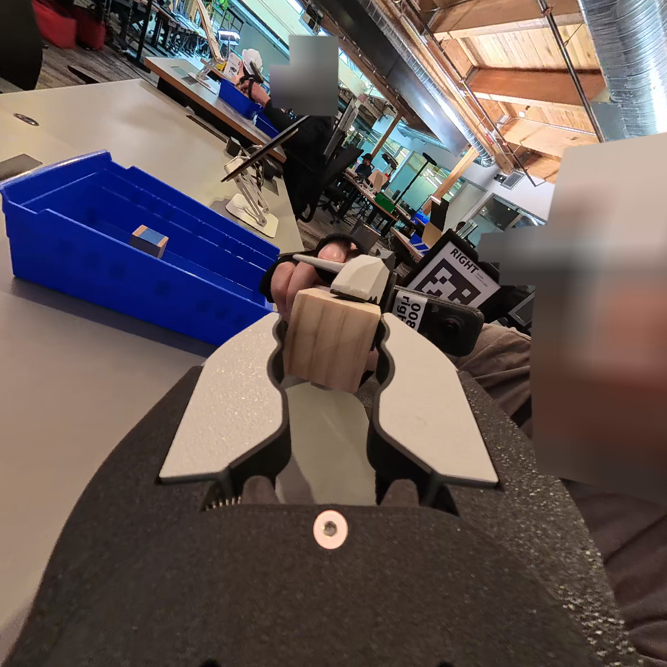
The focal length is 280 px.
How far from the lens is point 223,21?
4.80 meters

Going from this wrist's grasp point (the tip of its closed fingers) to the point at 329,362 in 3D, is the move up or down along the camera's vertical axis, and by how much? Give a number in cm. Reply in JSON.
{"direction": "down", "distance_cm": 2.1}

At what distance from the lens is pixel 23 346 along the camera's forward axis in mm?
261

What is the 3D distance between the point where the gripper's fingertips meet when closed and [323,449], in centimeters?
29.7

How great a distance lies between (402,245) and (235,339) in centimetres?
362.5

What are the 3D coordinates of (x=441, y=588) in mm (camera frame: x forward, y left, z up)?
(43, -17, -39)

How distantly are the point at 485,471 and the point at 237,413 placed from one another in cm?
6.2

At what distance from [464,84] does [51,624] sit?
6782mm

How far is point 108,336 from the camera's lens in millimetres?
317

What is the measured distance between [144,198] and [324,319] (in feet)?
1.55

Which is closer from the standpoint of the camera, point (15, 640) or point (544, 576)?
point (544, 576)

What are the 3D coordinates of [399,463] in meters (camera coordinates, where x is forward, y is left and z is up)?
(0.068, -0.016, -0.032)

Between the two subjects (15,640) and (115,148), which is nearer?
(15,640)

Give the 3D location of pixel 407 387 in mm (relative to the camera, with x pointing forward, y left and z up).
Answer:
(86, -23, -17)

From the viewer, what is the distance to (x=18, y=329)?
0.880 ft

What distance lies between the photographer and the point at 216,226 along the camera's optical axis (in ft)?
1.58

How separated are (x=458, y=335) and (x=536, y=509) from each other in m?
0.20

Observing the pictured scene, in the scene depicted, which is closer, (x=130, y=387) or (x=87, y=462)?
(x=87, y=462)

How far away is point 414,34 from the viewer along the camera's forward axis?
4.53 m

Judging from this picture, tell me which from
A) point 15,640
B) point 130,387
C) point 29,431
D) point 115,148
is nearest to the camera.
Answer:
point 15,640

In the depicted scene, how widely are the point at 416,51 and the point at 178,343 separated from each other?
6589 millimetres

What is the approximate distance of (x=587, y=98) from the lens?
329.0 centimetres

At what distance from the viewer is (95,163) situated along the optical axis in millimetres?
374

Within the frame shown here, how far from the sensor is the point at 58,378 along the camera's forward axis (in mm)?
260

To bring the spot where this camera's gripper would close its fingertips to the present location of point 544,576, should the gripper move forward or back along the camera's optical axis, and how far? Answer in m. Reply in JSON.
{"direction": "back", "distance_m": 0.097}

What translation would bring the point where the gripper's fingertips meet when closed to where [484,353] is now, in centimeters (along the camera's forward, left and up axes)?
(27.1, -22.5, -3.7)

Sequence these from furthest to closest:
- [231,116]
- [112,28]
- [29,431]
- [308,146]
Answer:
[112,28] > [308,146] > [231,116] > [29,431]
